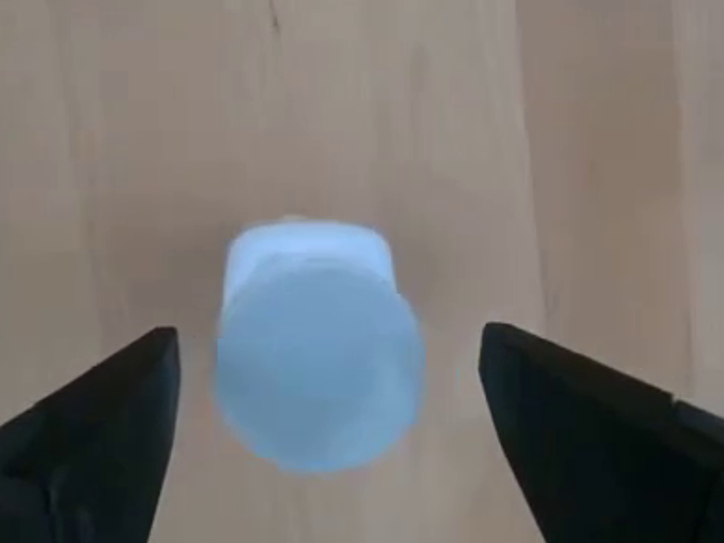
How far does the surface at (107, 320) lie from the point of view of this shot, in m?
0.181 metres.
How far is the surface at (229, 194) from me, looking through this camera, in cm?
18.2 centimetres.
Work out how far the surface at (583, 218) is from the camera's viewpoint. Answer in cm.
20.0 centimetres.
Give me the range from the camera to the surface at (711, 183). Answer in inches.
8.1 inches.
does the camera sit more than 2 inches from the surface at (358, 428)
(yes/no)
Yes.
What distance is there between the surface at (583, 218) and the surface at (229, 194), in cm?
11.1 centimetres.
